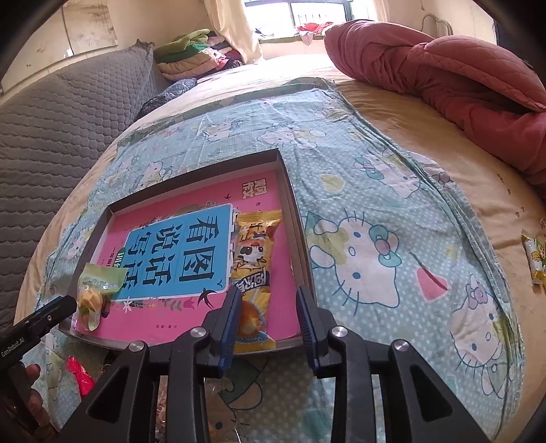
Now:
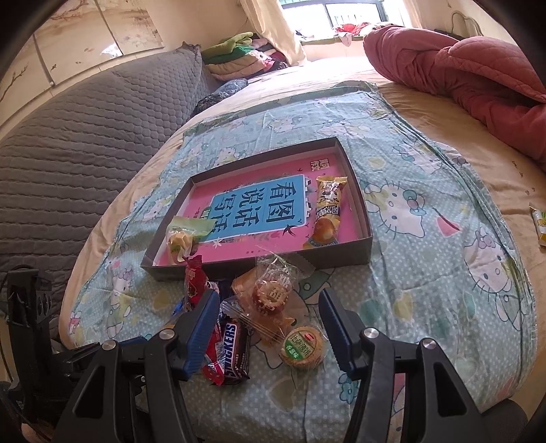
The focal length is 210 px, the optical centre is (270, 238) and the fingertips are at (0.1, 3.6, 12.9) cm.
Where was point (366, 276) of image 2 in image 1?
[311, 375]
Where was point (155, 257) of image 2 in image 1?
[73, 315]
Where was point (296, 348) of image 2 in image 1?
out of view
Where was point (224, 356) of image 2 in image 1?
out of view
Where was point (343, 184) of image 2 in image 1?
[278, 224]
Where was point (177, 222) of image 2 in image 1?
[89, 272]
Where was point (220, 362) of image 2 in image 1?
out of view
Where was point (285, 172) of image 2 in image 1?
[209, 200]
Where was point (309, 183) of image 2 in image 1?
[236, 218]
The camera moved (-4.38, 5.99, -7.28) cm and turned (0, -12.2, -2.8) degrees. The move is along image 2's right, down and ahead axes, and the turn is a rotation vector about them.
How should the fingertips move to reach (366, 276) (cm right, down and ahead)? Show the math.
In image 1: (311, 375)
Lens distortion: too large to triangulate
Estimated depth ≈ 18.5 cm
Right of the camera ≈ 9.3 cm
Down from the camera ≈ 3.7 cm
Offset = (right, down, depth) - fingertips = (9.3, 3.7, 18.5) - (0.1, 3.6, 12.9) = (9.2, 0.1, 5.6) cm
Is that point where the fingertips would close? no
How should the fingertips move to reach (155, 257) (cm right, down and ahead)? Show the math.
In image 1: (73, 315)
Lens distortion: too large to triangulate
Estimated depth ≈ 29.3 cm
Right of the camera ≈ -18.0 cm
Down from the camera ≈ 3.0 cm
Offset = (right, down, depth) - fingertips = (-18.0, 3.0, 29.3) - (0.1, 3.6, 12.9) = (-18.1, -0.6, 16.4) cm
Is that point where the fingertips would close? no
